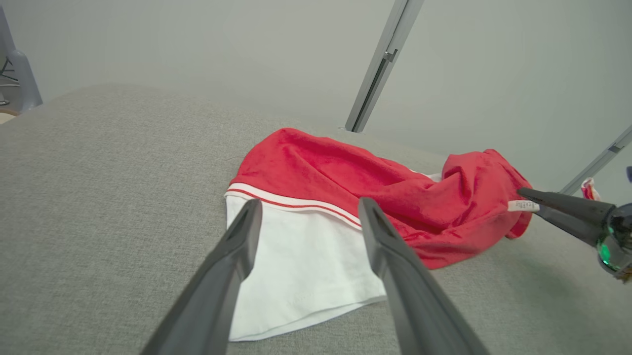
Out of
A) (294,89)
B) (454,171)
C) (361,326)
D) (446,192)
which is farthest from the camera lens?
(294,89)

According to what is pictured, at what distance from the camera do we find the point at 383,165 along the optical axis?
273 millimetres

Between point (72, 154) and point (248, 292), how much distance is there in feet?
0.746

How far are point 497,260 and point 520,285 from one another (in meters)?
0.033

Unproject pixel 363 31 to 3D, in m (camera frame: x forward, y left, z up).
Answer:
(0.630, -0.124, 0.419)

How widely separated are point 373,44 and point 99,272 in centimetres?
73.6

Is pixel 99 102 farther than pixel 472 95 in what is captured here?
No

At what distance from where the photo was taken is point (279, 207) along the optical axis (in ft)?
0.740

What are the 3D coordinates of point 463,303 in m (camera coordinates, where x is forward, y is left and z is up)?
(0.223, -0.138, -0.108)

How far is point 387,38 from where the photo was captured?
25.41 inches

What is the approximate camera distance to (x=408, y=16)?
613 mm

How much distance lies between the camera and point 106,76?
659 mm

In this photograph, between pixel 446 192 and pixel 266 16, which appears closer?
pixel 446 192

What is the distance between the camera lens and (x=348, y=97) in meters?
0.744

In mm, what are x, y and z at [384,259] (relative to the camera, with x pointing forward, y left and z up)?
(74, -21, -22)

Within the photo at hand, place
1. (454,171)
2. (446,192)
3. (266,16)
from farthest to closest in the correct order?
1. (266,16)
2. (454,171)
3. (446,192)

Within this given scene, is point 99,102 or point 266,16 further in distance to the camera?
point 266,16

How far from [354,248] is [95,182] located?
0.238 m

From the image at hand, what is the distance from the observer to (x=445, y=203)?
252 mm

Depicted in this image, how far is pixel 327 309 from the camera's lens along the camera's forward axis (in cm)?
18.1

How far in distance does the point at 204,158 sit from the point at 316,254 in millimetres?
169

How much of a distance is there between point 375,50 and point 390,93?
0.136m

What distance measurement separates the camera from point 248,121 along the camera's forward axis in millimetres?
381
